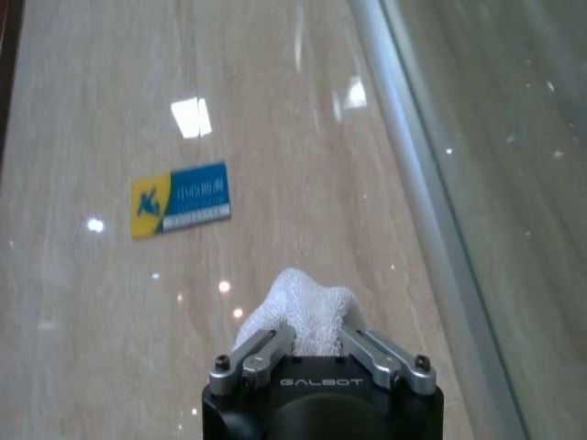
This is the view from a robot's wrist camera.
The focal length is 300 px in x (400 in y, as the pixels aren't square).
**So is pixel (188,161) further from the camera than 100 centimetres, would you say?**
No

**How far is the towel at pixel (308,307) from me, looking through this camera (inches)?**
7.4 inches

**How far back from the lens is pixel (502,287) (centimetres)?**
37.3 centimetres

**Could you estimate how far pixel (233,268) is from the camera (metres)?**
0.378 metres

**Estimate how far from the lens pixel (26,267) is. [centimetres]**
37.4 centimetres

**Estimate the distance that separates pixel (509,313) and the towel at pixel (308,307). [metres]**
0.311 metres

